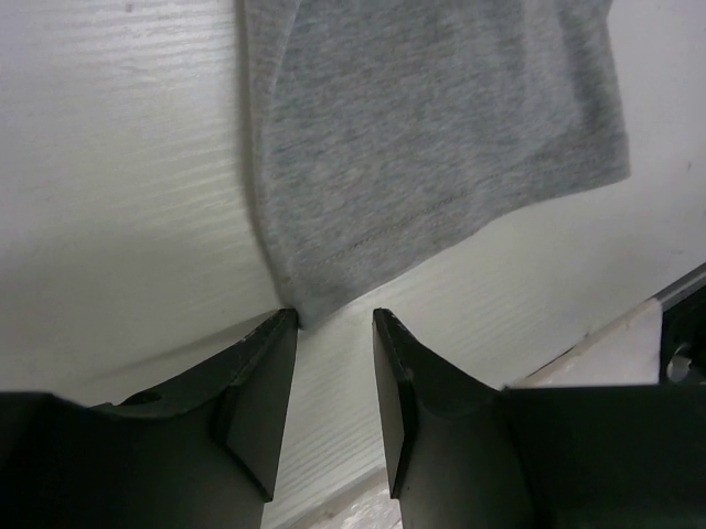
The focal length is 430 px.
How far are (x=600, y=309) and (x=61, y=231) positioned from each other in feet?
0.877

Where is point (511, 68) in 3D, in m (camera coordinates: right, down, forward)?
(0.065, -0.079, 0.167)

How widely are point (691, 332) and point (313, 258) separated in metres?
0.296

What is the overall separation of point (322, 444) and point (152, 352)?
0.080 m

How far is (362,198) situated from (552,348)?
0.151 m

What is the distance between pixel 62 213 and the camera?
116mm

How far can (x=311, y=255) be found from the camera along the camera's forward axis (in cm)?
15.3

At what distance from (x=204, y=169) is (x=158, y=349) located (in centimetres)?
5.9

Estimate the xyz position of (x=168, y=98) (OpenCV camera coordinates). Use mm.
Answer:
(-50, -49, 121)

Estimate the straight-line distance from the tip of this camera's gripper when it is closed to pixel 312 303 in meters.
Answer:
0.011

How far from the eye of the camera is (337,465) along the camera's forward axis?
18.2 cm

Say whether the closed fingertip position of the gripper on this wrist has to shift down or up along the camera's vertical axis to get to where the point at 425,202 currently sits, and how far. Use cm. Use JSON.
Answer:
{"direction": "up", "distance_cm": 4.4}

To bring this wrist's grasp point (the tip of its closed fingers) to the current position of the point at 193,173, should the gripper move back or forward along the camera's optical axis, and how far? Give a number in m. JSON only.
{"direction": "back", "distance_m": 0.020}

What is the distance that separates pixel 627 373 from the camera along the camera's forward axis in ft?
0.880

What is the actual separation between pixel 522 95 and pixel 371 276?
9.5 cm

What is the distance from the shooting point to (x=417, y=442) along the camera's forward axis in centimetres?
6.1

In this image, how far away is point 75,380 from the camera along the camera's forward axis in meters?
0.127

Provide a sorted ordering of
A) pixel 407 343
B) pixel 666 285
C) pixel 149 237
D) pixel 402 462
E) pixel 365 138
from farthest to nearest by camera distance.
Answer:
pixel 666 285, pixel 365 138, pixel 149 237, pixel 407 343, pixel 402 462

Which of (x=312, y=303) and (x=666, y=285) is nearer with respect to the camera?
(x=312, y=303)

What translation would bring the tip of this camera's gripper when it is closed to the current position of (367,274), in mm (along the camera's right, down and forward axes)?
(14, -15, 18)

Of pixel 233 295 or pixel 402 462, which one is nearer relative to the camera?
pixel 402 462

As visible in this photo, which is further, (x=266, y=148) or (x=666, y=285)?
(x=666, y=285)

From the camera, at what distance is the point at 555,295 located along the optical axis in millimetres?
227

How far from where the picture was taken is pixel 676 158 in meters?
0.254

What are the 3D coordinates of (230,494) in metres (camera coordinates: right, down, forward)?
(-0.020, 0.040, 0.076)

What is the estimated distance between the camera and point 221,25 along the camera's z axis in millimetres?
124

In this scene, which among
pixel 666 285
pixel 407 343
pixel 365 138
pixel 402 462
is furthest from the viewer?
pixel 666 285
